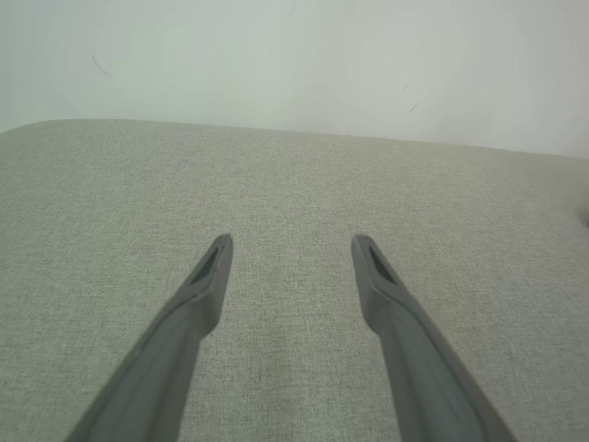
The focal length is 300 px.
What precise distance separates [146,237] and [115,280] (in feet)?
0.13

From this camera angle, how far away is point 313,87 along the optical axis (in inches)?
21.15

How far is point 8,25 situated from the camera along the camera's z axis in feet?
1.37

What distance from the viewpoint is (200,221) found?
0.816 ft

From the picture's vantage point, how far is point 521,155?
18.64 inches

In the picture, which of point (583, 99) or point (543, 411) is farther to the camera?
point (583, 99)

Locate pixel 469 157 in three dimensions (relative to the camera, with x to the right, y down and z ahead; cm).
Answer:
(25.2, -9.2, 42.9)

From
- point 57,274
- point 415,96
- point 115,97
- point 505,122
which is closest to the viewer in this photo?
point 57,274

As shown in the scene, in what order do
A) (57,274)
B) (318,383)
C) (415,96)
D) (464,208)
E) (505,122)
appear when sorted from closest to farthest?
(318,383), (57,274), (464,208), (415,96), (505,122)

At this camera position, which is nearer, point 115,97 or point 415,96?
point 115,97

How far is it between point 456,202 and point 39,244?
1.244 feet

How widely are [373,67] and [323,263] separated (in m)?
0.44

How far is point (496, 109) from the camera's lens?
60.9 cm

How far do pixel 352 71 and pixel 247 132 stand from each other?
0.26 meters

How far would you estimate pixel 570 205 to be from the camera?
35.3 centimetres

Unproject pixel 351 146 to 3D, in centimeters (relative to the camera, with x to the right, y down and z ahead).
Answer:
(7.6, -10.0, 39.9)

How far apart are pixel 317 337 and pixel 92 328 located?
0.456 feet

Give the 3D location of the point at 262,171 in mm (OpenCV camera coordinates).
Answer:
(-34, -52, 314)

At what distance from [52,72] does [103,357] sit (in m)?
0.54

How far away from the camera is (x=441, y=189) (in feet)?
1.09

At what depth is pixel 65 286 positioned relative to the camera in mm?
195

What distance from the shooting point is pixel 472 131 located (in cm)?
63.8
